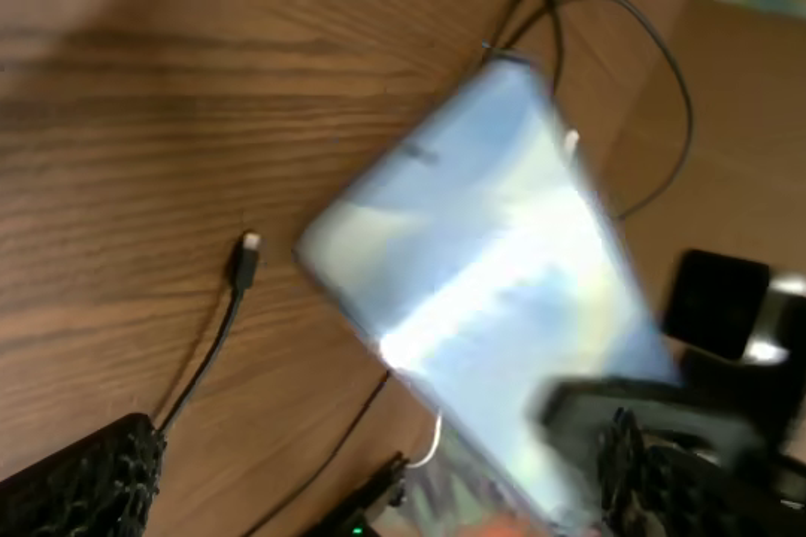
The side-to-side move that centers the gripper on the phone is 1 inch right.
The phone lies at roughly 5 inches from the camera.
